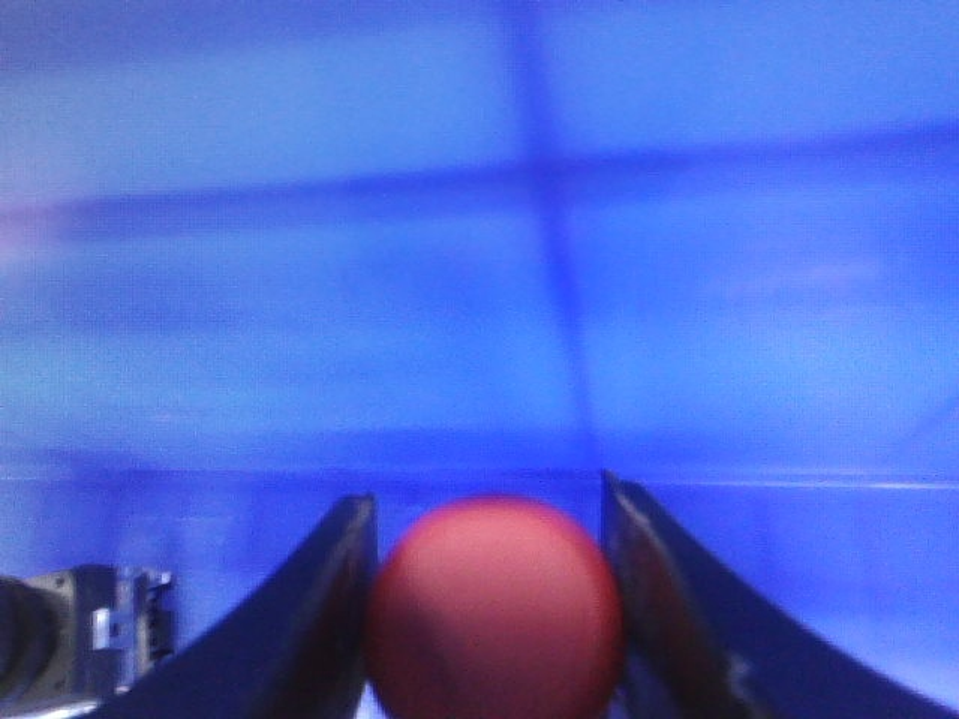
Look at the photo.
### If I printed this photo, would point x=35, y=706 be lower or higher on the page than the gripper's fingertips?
lower

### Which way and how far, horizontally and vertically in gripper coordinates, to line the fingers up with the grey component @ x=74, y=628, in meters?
left by 0.083 meters, down by 0.034 meters

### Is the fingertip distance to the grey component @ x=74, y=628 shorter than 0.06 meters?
no

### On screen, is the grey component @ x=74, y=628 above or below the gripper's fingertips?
below

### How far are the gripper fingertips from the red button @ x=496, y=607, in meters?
roughly 0.022 meters

